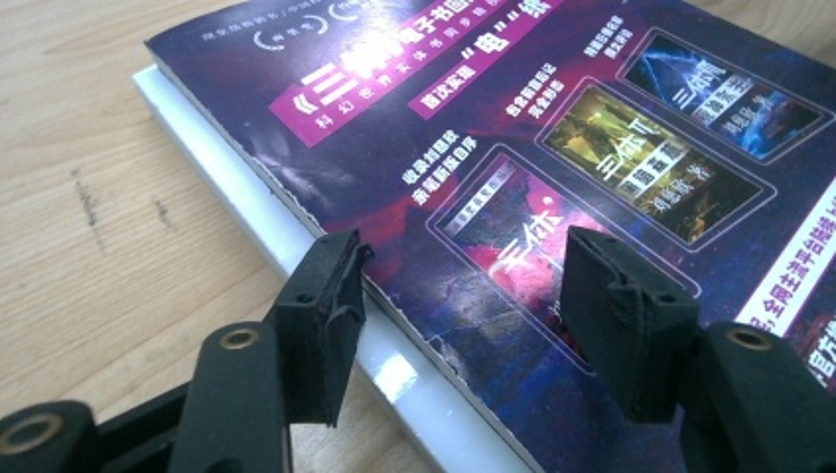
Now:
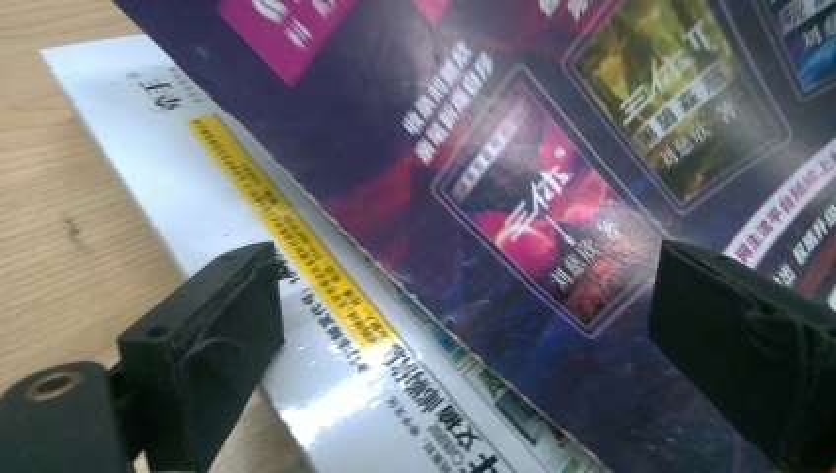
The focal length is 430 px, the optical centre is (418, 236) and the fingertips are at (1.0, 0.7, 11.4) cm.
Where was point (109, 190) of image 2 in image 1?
[185, 175]
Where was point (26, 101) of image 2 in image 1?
[113, 106]
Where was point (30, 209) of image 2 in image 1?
[127, 196]
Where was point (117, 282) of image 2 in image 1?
[202, 252]
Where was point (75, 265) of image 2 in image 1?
[167, 239]
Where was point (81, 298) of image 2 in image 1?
[175, 266]
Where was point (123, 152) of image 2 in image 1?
[200, 145]
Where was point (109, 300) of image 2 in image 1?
[197, 267]
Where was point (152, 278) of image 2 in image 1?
[230, 247]
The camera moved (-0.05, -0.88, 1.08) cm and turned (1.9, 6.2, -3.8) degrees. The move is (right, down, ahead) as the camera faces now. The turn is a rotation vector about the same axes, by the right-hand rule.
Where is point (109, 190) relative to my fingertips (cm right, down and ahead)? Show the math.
Match in image 1: (185, 175)
Lens distortion: small
Without the rotation = (185, 175) rotated by (-1.9, -6.2, 3.8) degrees = (127, 168)
Parallax in y = 168 − 190 = -22 px
Pixels from centre = 168 − 236 = -68 px
Depth = (focal length × move down − pixels from centre × move ahead) / parallax = (430 × (-0.88) − (-68) × 1.08) / (-22) = (-378.4 − (-73.44)) / (-22) = -304.96 / (-22) = 13.9 cm
Right of the camera = (x − centre x) × depth / focal length = (109 − 418) × 13.9 / 430 = -10.0 cm
Down from the camera = (y − centre y) × depth / focal length = (190 − 236) × 13.9 / 430 = -1.5 cm
From the fingertips = (right, down, depth) − fingertips = (-10.0, -1.5, 13.9) − (1.0, 0.7, 11.4) = (-11.0, -2.2, 2.5) cm
Between the fingers? no
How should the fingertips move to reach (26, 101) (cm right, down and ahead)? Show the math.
Match in image 1: (113, 106)
Lens distortion: small
Without the rotation = (113, 106) rotated by (-1.9, -6.2, 3.8) degrees = (51, 88)
Parallax in x = 51 − 26 = 25 px
Pixels from centre = 51 − 418 = -367 px
Depth = (focal length × move right − pixels from centre × move ahead) / parallax = (430 × (-0.05) − (-367) × 1.08) / 25 = (-21.5 − (-396.36)) / 25 = 374.86 / 25 = 15.0 cm
Right of the camera ≈ -13.8 cm
Down from the camera ≈ -4.8 cm
From the fingertips = (right, down, depth) − fingertips = (-13.8, -4.8, 15.0) − (1.0, 0.7, 11.4) = (-14.8, -5.5, 3.6) cm
Between the fingers? no
